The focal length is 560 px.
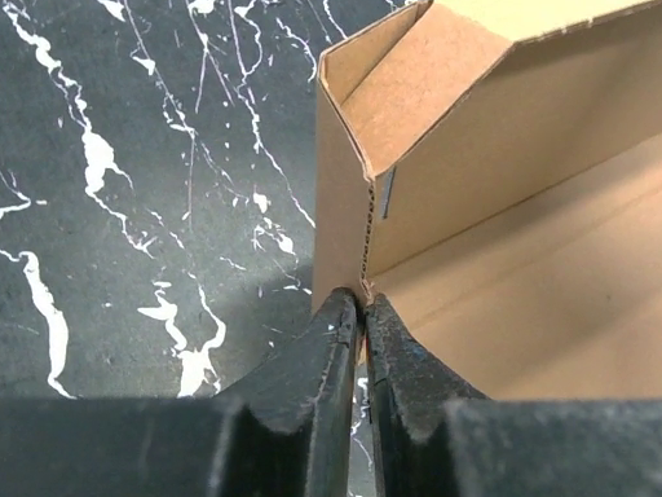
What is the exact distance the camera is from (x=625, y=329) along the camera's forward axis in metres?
0.225

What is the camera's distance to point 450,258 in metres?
0.215

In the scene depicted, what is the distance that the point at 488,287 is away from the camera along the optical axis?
0.710 ft

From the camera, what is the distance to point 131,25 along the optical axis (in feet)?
0.859

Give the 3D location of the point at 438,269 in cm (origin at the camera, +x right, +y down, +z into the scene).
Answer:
(4.2, 0.8, 21.4)

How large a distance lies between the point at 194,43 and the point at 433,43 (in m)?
0.178

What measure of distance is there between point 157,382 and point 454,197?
0.415 ft

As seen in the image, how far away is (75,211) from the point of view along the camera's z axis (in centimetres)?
22.5

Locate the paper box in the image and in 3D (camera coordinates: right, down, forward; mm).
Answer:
(555, 275), at (92, 11, 223)

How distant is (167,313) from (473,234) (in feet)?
0.403

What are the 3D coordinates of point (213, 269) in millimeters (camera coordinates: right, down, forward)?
(-47, 9, 230)

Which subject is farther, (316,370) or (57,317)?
(57,317)

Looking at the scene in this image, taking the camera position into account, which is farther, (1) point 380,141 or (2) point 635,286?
(2) point 635,286

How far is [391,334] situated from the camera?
4.36 inches

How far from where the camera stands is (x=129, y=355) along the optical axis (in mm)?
210

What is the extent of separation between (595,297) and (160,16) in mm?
234

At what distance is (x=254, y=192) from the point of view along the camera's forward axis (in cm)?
24.6

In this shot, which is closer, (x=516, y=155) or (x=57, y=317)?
(x=516, y=155)
